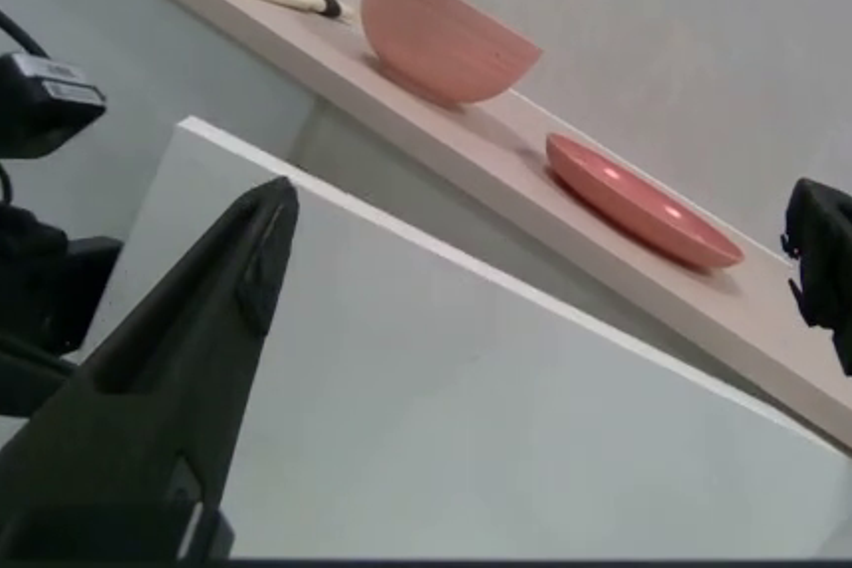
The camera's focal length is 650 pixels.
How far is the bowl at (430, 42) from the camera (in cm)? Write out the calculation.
Real size ~ 12.3 cm
Opposite edges: (362, 1), (509, 89)
Size in the image = sqrt((509 - 362)**2 + (89 - 1)**2) = 171 px
Distance = focal length * real size / size in the image = 650 * 12.3 / 171 = 46.8 cm
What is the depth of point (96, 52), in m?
0.450
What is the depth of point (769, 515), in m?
0.314
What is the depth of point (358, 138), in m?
0.388
